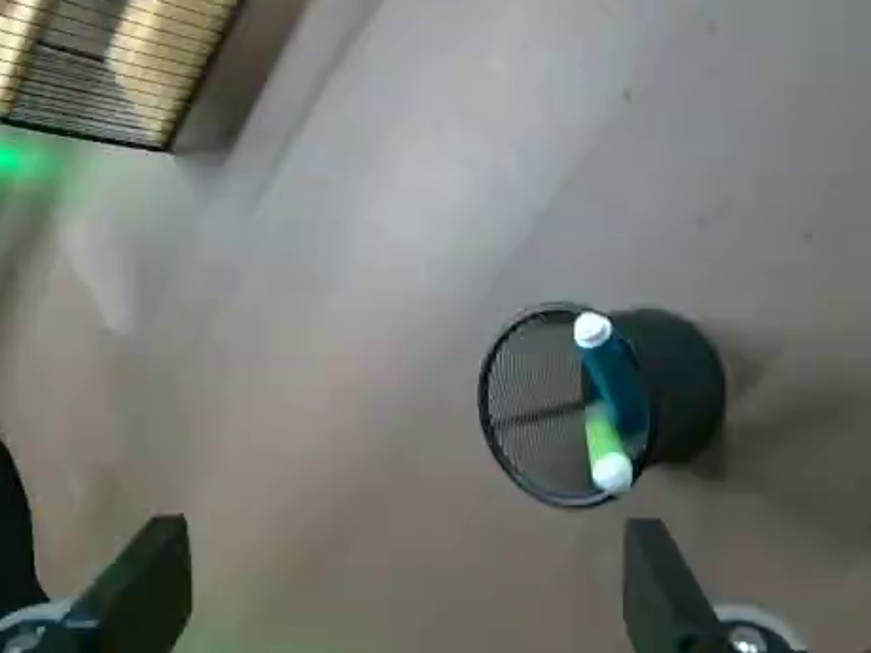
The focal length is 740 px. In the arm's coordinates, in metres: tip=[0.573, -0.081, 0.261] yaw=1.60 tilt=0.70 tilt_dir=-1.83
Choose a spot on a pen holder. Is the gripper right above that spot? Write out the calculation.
Pen holder: pixel (676, 387)
Spot straight below the gripper: (769, 403)
Error right in the picture: about -0.026 m
Error up in the picture: about 0.011 m
Picture right, in the arm's axes = (cos(yaw), sin(yaw)) = (cos(1.60), sin(1.60)) = (-0.029, 1.000)
Picture up, in the arm's axes = (-sin(yaw), cos(yaw)) = (-1.000, -0.029)
Move = error right * picture right + error up * picture up = -0.026 * (-0.029, 1.000) + 0.011 * (-1.000, -0.029) = (-0.010, -0.026) m
Target = tip + move = (0.573, -0.081) + (-0.010, -0.026) = (0.563, -0.107) m
Distance to move = sqrt((-0.010)^2 + (-0.026)^2) = 0.028 m
Lined up (within 0.02 m)? 0.028 >= 0.02, so no
